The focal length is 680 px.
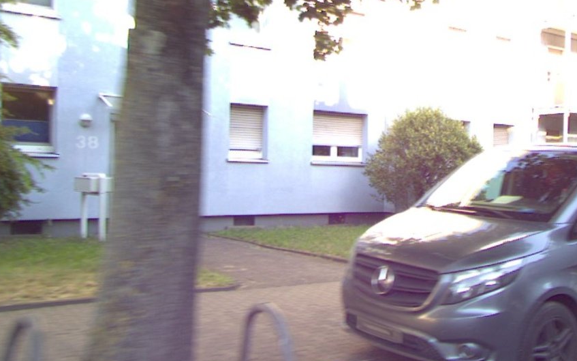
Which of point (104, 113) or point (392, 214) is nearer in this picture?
point (392, 214)

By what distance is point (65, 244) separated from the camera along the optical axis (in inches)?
461

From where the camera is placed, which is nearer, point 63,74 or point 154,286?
point 154,286

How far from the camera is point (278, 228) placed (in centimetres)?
1612

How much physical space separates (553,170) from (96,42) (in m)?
11.1

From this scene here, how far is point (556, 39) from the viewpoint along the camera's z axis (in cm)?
2239

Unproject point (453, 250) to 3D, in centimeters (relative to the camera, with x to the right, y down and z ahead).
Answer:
(117, 48, 471)

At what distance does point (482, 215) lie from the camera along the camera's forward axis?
517 cm

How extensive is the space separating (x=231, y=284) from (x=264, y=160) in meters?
8.64

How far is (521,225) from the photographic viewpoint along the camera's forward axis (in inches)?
191

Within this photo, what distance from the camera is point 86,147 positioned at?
1485 centimetres

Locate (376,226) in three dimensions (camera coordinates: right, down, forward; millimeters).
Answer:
(757, 374, 5730)

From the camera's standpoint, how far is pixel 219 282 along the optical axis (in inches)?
341

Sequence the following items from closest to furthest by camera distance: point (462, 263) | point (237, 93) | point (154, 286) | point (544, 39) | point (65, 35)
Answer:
point (462, 263) → point (154, 286) → point (65, 35) → point (237, 93) → point (544, 39)

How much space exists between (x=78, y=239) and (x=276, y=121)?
242 inches

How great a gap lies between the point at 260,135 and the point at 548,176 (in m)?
11.3

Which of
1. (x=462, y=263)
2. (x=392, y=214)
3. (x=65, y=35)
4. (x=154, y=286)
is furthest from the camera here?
(x=65, y=35)

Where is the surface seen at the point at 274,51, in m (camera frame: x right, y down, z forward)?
(-0.33, -3.13, 17.20)

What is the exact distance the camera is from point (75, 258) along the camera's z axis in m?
9.71

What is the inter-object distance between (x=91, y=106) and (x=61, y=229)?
2.59 metres

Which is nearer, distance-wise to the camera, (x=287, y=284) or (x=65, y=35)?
(x=287, y=284)

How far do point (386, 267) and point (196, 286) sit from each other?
12.6 feet

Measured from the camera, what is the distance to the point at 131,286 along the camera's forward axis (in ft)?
27.0
